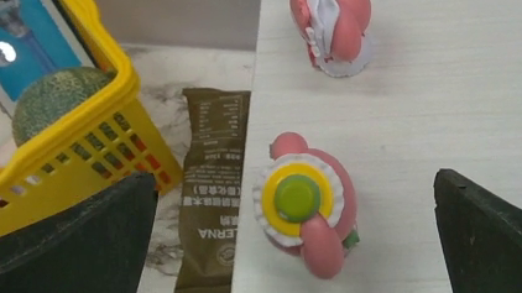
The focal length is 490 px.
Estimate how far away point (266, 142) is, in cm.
25.0
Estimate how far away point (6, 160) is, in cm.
50.9
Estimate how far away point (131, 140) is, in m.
0.501
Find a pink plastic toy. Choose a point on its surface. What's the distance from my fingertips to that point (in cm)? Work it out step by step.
Where the fingertips would meet: at (292, 183), depth ≈ 14.9 cm
Pink plastic toy: at (304, 195), depth ≈ 17.1 cm
Forward = object depth - fingertip depth = 17.1 - 14.9 = 2.2 cm
Right of the fingertips ≈ 0.3 cm
Down from the fingertips ≈ 0.7 cm
Straight-line distance = √(forward² + right² + down²) = √(2.2² + 0.3² + 0.7²) = 2.3 cm
